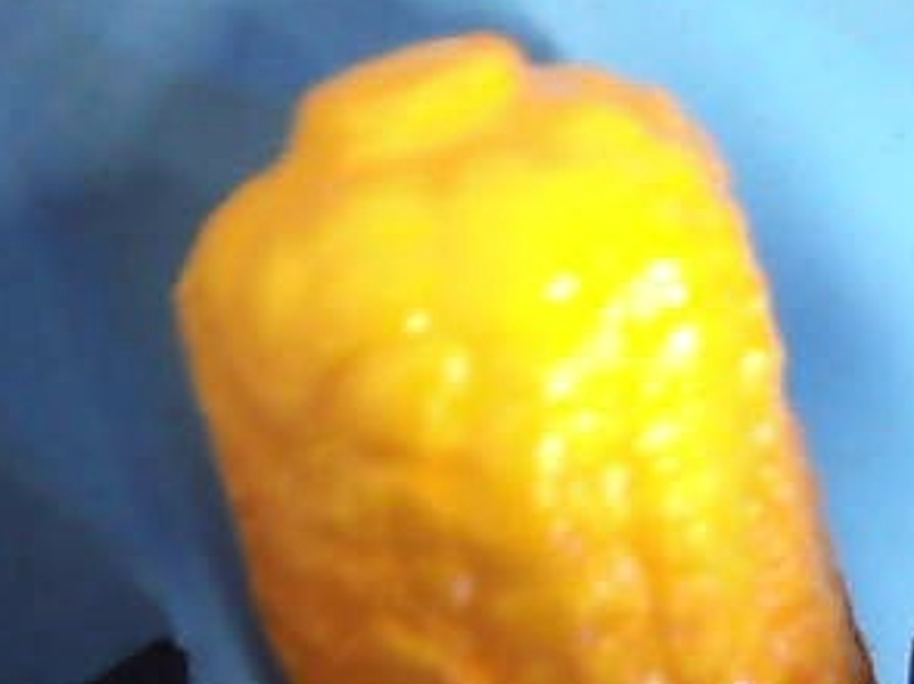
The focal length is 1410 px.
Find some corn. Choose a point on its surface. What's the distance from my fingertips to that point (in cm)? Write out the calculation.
Where the fingertips would meet: at (566, 673), depth ~ 12.3 cm
Corn: at (480, 324), depth ~ 9.3 cm
Ahead = object depth - fingertip depth = 9.3 - 12.3 = -3.0 cm
Right of the fingertips ~ -0.6 cm
Down from the fingertips ~ -3.0 cm
Total distance = sqrt(ahead**2 + right**2 + down**2) = sqrt((-3.0)**2 + (-0.6)**2 + (-3.0)**2) = 4.3 cm
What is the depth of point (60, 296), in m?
0.123
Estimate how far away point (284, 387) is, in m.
0.096
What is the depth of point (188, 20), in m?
0.125
